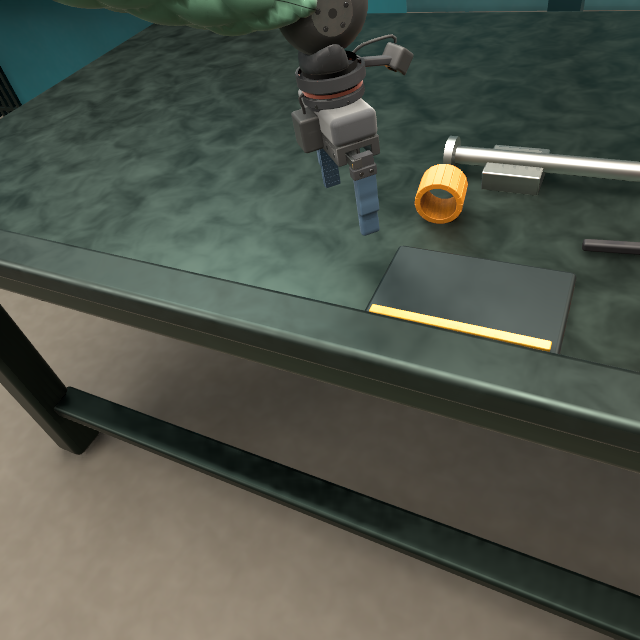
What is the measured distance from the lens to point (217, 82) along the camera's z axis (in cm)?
124.3

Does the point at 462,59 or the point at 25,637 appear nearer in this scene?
the point at 462,59

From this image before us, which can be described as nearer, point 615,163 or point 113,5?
point 113,5

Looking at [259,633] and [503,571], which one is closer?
[503,571]

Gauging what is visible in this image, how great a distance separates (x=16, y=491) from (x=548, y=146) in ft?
5.296

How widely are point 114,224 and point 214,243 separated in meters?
0.199

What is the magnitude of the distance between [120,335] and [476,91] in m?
1.462

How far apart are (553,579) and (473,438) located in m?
0.494

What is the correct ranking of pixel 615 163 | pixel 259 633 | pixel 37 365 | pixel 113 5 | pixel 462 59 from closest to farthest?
pixel 113 5, pixel 615 163, pixel 462 59, pixel 259 633, pixel 37 365

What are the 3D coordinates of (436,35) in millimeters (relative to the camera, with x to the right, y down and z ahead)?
(263, -643, 1241)

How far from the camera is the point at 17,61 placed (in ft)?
8.134

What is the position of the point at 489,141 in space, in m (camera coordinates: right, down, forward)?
(0.276, -0.291, 0.895)

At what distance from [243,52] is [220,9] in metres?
0.990

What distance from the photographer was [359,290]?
69.5 cm

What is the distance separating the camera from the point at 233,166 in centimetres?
96.5

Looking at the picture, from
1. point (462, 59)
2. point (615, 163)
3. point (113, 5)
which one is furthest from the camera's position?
point (462, 59)

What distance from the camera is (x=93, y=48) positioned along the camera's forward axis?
7.316 feet

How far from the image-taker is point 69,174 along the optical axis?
1.039m

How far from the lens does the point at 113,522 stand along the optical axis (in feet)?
4.795

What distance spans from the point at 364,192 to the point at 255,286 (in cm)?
18.7

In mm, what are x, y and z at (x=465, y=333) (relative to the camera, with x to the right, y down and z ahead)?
(151, 14, 569)

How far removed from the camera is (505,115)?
3.101ft

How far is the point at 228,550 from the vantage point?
1361 millimetres
